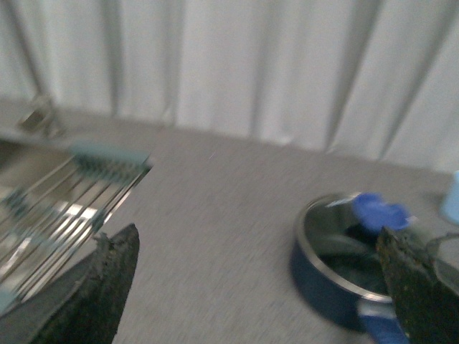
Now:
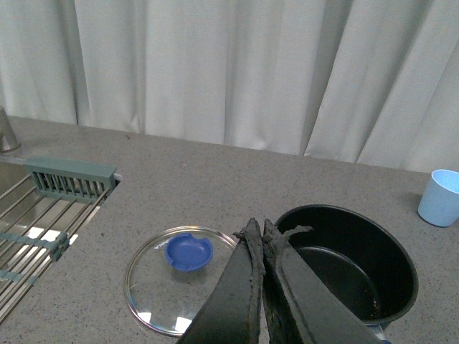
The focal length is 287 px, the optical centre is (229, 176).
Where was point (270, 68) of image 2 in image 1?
[298, 65]
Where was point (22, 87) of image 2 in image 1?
[68, 79]
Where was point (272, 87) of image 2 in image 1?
[300, 83]
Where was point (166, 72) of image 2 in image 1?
[199, 67]
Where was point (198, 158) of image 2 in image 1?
[225, 150]
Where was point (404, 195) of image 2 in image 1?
[428, 194]
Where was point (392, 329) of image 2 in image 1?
hidden
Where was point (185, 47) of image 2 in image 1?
[218, 44]
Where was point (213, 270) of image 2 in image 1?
[234, 250]
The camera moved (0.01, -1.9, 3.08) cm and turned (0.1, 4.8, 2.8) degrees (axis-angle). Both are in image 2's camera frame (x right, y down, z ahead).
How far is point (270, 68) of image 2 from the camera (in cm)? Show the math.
In image 1: (298, 65)
Lens distortion: small
With the camera's turn undone = (298, 65) rotated by (-0.1, -4.8, -2.8) degrees = (268, 65)
Shift in y = 65 - 68 = -3 px, too small to triangulate
Estimated depth ≈ 58.5 cm
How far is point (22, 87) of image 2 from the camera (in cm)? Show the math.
In image 1: (68, 79)
Lens distortion: small
With the camera's turn undone = (68, 79) rotated by (-0.1, -4.8, -2.8) degrees = (30, 83)
Shift in x = 30 - 22 = 8 px, too small to triangulate
Estimated depth ≈ 70.2 cm
